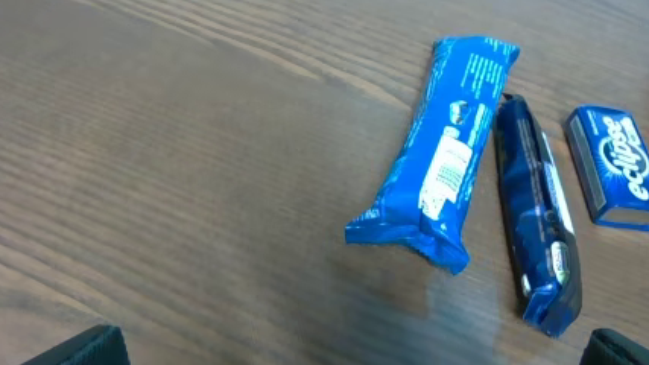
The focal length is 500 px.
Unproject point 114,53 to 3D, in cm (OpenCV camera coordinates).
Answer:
(-12.7, -7.8, 30.7)

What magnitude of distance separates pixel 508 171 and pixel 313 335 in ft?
0.466

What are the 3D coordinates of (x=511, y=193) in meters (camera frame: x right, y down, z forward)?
(0.101, 0.006, 0.262)

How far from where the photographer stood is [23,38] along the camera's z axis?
305 millimetres

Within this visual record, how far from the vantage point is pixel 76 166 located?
0.253 meters

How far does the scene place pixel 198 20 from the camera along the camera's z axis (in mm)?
337

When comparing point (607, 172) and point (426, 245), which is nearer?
point (426, 245)

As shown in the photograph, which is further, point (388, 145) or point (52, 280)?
point (388, 145)

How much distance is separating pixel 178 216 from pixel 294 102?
10.1 cm

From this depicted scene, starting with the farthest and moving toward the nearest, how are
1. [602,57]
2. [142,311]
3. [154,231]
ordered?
1. [602,57]
2. [154,231]
3. [142,311]

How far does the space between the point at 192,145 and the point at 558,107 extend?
24.2 cm

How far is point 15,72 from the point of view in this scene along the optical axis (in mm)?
288

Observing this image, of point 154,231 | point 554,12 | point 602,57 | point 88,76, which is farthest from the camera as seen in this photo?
point 554,12

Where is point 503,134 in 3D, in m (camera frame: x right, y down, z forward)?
(0.106, -0.028, 0.287)

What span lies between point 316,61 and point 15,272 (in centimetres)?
20.6

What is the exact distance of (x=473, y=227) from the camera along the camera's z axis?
261 mm

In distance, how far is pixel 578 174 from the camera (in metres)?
0.294

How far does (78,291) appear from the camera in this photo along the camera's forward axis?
0.706 ft

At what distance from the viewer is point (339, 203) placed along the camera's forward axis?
26.0 cm

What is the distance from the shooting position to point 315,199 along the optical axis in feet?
0.849

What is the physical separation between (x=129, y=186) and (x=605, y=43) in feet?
1.227

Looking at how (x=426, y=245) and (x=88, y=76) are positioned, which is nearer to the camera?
(x=426, y=245)

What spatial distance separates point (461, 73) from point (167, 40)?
0.186 meters
